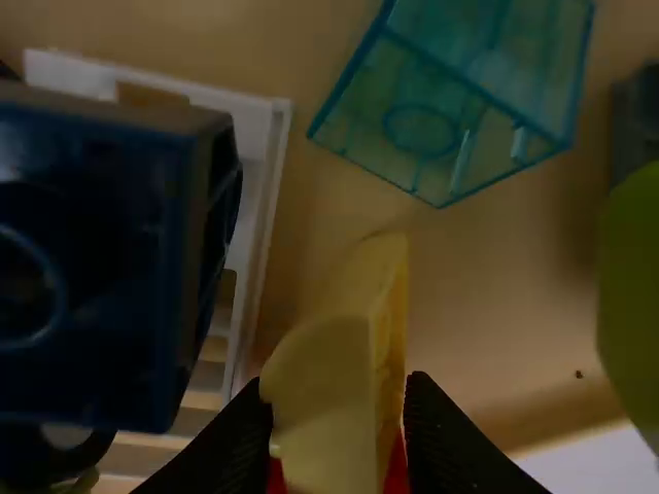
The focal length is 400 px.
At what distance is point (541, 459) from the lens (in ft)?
0.42

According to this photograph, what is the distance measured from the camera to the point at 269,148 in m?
0.08

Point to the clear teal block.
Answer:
(453, 103)

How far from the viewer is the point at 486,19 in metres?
0.06

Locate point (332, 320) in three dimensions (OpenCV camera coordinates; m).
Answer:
(-0.001, 0.011, 0.065)

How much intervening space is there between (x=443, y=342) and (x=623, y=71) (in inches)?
2.78

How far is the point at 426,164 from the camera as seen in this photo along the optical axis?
0.08 m

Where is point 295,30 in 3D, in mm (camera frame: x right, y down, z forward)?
(-8, -41, 75)

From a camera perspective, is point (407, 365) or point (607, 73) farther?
point (407, 365)

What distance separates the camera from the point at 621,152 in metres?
0.08

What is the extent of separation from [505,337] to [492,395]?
2.0 centimetres

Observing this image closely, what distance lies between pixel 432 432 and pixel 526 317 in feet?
0.15

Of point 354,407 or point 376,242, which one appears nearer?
point 354,407

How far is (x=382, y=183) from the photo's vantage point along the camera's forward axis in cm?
8.6

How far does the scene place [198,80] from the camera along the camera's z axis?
77 millimetres

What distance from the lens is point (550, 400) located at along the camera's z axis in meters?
0.11

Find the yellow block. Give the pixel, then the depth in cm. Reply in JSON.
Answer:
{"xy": [330, 395], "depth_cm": 6.8}

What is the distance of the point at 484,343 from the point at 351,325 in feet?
0.18

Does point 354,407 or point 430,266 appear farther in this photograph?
point 430,266

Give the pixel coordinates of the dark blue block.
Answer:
[94,272]
